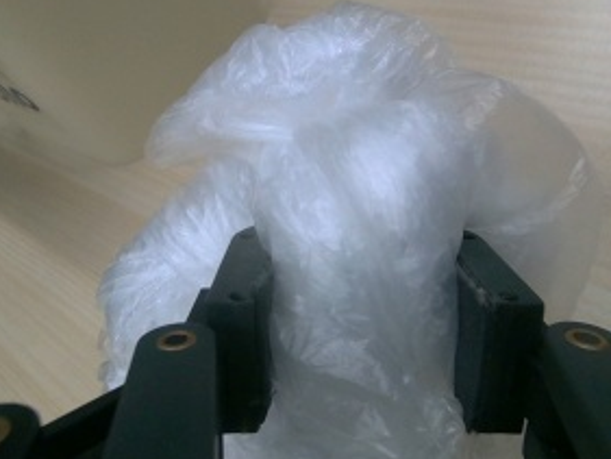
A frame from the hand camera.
Which one is deeper in the image, the point at 244,116 or the point at 385,222?
the point at 244,116
what is distance between the point at 527,412 and the bag located at 359,236
(Unit: m)
0.039 m
Who is nearer to the camera, the point at 527,412 or the point at 192,9?
the point at 527,412
Is the point at 520,66 nearer the camera than the point at 348,146, or is it the reverse?
the point at 348,146
